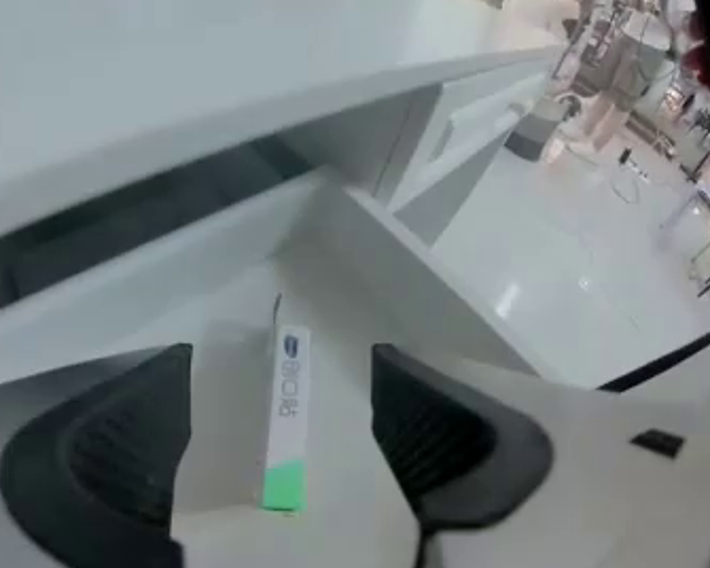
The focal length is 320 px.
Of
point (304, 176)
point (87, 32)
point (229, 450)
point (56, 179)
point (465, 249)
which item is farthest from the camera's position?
point (465, 249)

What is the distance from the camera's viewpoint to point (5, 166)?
5.1cm

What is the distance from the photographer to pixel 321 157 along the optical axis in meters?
0.29

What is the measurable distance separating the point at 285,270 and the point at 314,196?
3.12 inches

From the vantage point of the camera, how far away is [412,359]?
0.288 feet

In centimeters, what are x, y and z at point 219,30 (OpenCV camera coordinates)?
(-6.7, -13.1, 12.2)

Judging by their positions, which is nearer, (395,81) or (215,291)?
(395,81)

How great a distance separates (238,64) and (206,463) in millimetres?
254

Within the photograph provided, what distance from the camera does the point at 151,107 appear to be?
0.256 feet

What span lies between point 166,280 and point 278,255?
0.12m

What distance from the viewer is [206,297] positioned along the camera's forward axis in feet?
0.88

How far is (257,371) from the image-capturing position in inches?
10.08

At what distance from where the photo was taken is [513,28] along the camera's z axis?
374mm

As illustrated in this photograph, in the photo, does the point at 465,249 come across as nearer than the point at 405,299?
No

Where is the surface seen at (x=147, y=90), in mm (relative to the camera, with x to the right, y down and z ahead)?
(-71, -66, 82)

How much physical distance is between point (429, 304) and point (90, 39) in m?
0.29

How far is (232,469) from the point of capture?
0.21 metres
